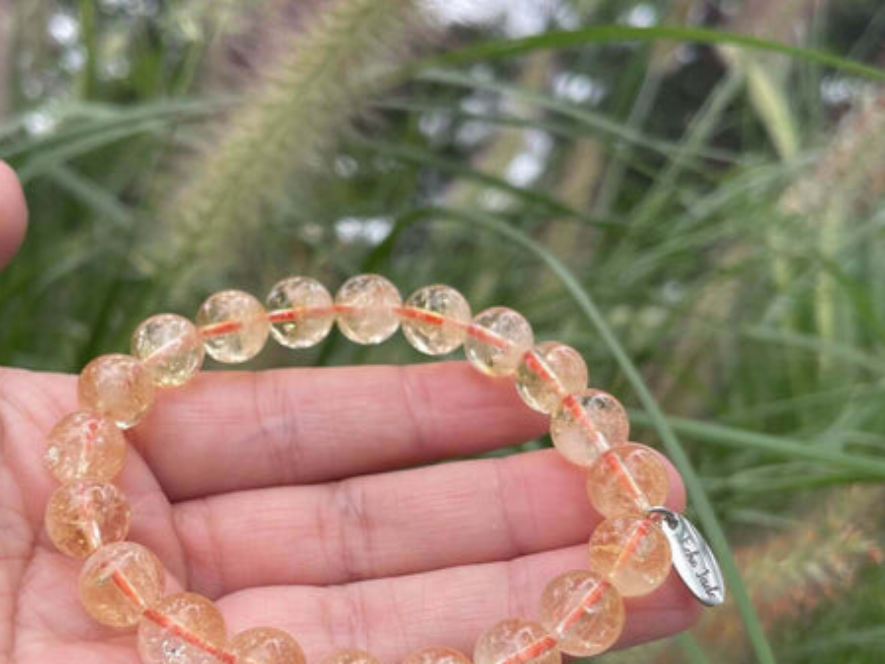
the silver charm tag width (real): 0.4cm
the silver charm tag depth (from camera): 18.4cm
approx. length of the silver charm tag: 1.2cm
